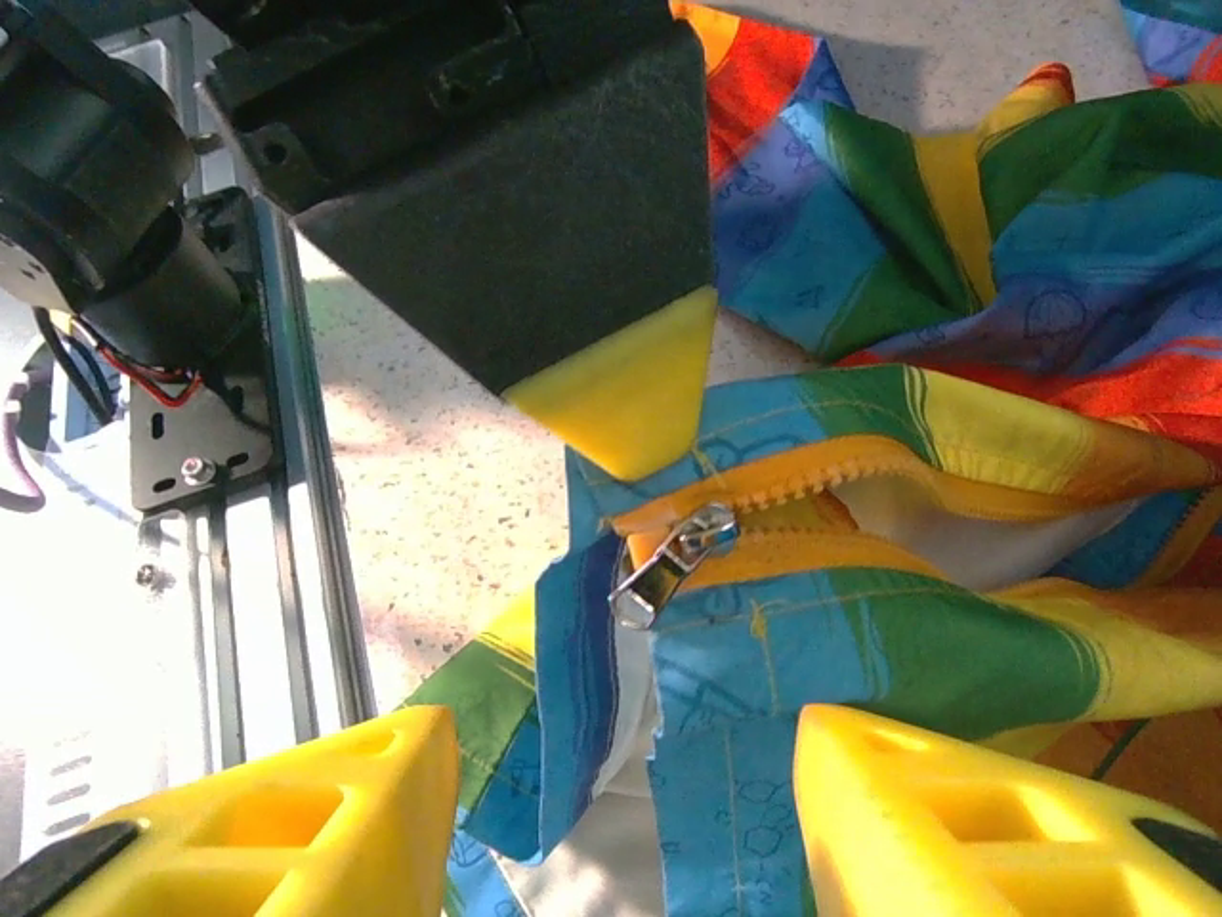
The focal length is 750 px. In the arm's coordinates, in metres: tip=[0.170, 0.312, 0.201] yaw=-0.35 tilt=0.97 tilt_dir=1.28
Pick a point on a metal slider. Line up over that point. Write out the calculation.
Metal slider: pixel (669, 558)
Going straight down, the gripper lands at: (677, 832)
Gap right in the picture ≈ 0.005 m
Gap up in the picture ≈ 0.038 m
Picture right, in the arm's axes = (cos(yaw), sin(yaw)) = (cos(-0.35), sin(-0.35)) = (0.939, -0.343)
Picture up, in the arm's axes = (-sin(yaw), cos(yaw)) = (0.343, 0.939)
Move = gap right × picture right + gap up × picture up = 0.005 × (0.939, -0.343) + 0.038 × (0.343, 0.939) = (0.018, 0.034) m
New position = tip + move = (0.170, 0.312) + (0.018, 0.034) = (0.188, 0.346) m
Length of the move = √(0.018² + 0.034²) = 0.038 m
Lined up to begin with (within 0.02 m)? 0.038 ≥ 0.02, so no
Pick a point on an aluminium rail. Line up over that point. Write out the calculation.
Aluminium rail: pixel (289, 575)
Going straight down, the gripper lands at: (677, 832)
Gap right in the picture ≈ -0.164 m
Gap up in the picture ≈ 0.102 m
Picture right, in the arm's axes = (cos(yaw), sin(yaw)) = (cos(-0.35), sin(-0.35)) = (0.939, -0.343)
Picture up, in the arm's axes = (-sin(yaw), cos(yaw)) = (0.343, 0.939)
Move = gap right × picture right + gap up × picture up = -0.164 × (0.939, -0.343) + 0.102 × (0.343, 0.939) = (-0.119, 0.152) m
New position = tip + move = (0.170, 0.312) + (-0.119, 0.152) = (0.051, 0.464) m
Length of the move = √((-0.119)² + 0.152²) = 0.193 m
Lined up to begin with (within 0.02 m)? 0.193 ≥ 0.02, so no
